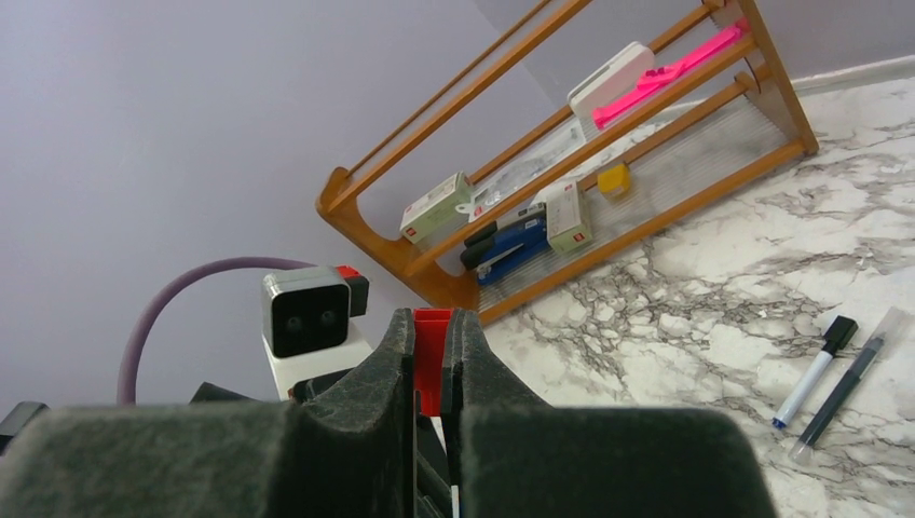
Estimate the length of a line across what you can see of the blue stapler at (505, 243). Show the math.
True span ≈ 14.9 cm
Edge pixels: (468, 268), (545, 218)
Span in pixels = sqrt((545 - 468)^2 + (268 - 218)^2) = 92 px
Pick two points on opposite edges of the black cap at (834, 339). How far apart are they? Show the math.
True span ≈ 3.2 cm
Edge pixels: (826, 351), (850, 318)
Span in pixels = sqrt((850 - 826)^2 + (351 - 318)^2) = 41 px
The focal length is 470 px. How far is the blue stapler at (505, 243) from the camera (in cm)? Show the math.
Depth = focal length * true span / span in pixels = 470 * 14.9 / 92 = 76.1 cm
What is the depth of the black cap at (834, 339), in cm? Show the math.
Depth = focal length * true span / span in pixels = 470 * 3.2 / 41 = 36.7 cm
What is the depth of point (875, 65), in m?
0.52
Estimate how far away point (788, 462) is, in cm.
34.6
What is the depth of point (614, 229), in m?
0.65
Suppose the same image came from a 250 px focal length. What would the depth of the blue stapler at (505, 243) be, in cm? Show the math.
Depth = focal length * true span / span in pixels = 250 * 14.9 / 92 = 40.5 cm
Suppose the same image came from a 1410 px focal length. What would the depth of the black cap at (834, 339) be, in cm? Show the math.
Depth = focal length * true span / span in pixels = 1410 * 3.2 / 41 = 110.0 cm
